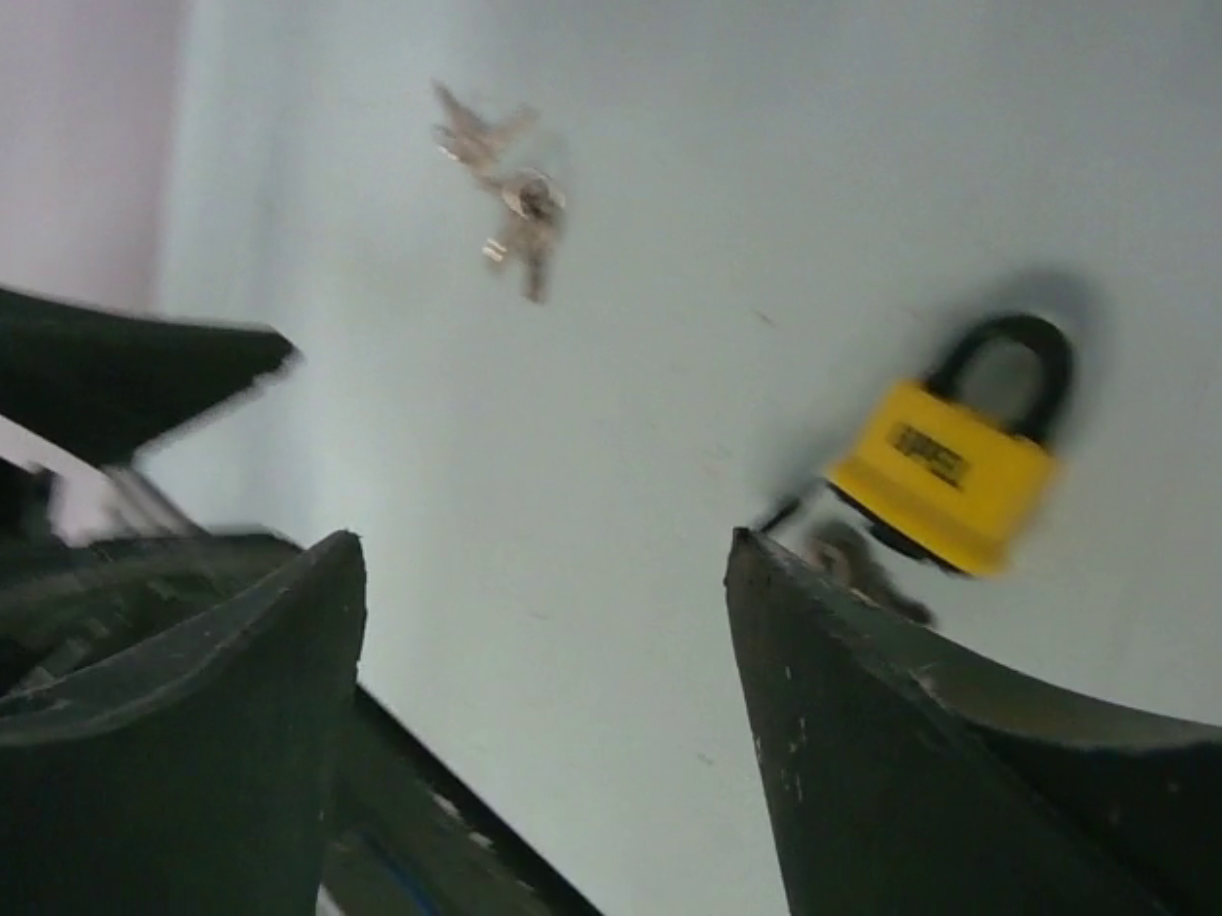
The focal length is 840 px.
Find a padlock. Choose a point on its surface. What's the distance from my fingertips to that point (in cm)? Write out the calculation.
Where the fingertips would meet: pixel (545, 548), depth ~ 14.9 cm
Padlock: pixel (946, 468), depth ~ 21.0 cm
Ahead = object depth - fingertip depth = 21.0 - 14.9 = 6.1 cm
Right of the fingertips ~ 10.0 cm
Down from the fingertips ~ -1.3 cm
Total distance = sqrt(ahead**2 + right**2 + down**2) = sqrt(6.1**2 + 10.0**2 + (-1.3)**2) = 11.8 cm
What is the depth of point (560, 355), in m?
0.348
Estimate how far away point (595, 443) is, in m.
0.334
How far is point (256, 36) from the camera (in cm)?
54.3
